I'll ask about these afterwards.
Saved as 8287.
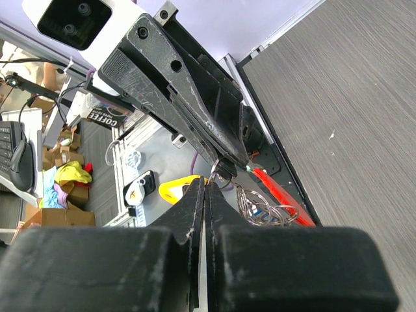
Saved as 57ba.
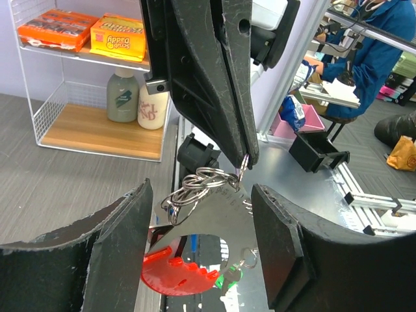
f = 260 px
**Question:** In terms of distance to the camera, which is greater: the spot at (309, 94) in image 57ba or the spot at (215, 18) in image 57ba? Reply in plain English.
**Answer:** The spot at (309, 94) in image 57ba is more distant.

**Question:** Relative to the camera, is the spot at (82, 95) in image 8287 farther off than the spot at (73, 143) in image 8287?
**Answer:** no

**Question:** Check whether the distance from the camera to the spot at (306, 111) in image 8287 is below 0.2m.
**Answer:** no

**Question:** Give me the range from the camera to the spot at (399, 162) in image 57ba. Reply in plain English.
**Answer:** I'd estimate 2.784m.

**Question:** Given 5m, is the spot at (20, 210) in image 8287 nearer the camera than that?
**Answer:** yes

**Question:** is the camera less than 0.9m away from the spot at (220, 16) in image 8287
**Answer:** yes

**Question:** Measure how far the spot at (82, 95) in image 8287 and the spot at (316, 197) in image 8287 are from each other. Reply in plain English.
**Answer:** 0.839m or so.

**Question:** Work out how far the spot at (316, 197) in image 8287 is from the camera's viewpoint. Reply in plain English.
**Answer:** Its depth is about 0.504m.

